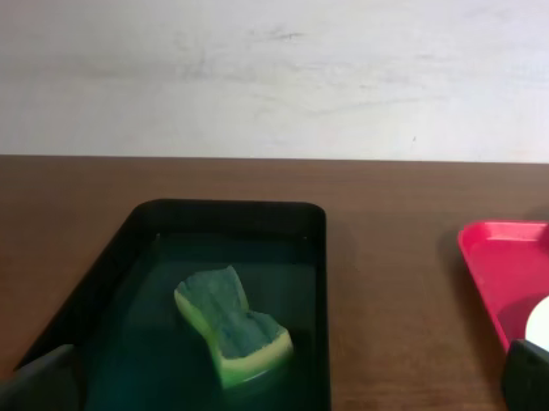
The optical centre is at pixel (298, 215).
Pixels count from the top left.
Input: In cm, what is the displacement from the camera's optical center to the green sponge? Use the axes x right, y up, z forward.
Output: (-3.3, -9.2, 29.9)
